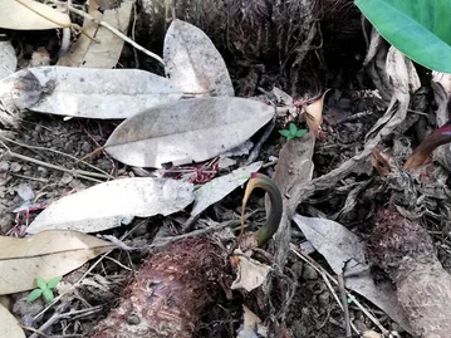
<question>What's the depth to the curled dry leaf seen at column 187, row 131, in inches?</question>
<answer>About 25.8in.</answer>
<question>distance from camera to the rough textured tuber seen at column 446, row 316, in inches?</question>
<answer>About 22.5in from the camera.</answer>
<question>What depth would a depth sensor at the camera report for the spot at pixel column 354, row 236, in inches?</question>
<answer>Depth: 24.6in.</answer>
